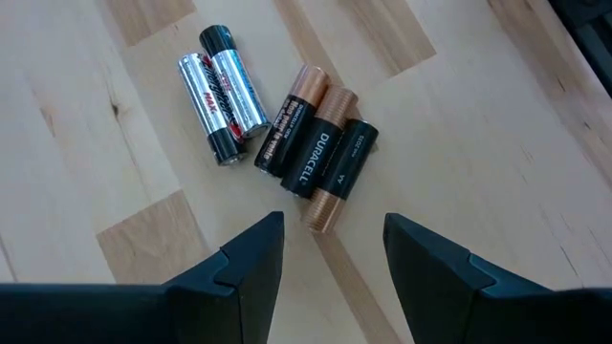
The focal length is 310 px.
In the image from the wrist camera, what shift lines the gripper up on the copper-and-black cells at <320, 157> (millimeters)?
left: 5 mm, up: 20 mm
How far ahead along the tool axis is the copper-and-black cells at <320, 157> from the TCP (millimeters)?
23 mm
